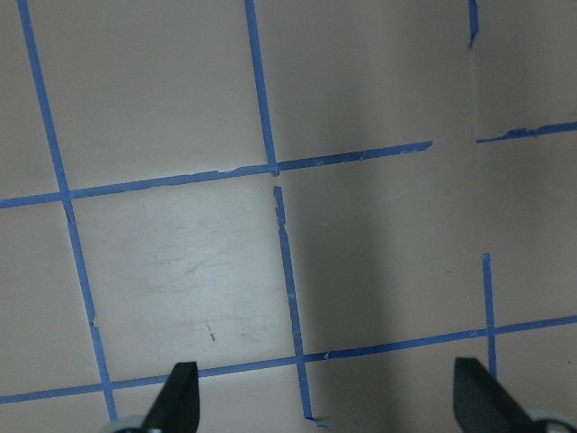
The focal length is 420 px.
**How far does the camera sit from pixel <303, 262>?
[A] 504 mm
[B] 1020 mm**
[A] 504 mm

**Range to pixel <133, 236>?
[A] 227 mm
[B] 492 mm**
[B] 492 mm

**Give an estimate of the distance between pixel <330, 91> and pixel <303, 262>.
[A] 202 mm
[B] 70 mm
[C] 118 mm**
[A] 202 mm

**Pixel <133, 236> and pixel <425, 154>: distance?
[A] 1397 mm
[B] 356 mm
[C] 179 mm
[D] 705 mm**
[B] 356 mm

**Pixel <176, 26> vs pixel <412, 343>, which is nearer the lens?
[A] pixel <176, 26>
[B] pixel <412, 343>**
[A] pixel <176, 26>

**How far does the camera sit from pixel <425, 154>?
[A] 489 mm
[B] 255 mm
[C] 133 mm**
[A] 489 mm

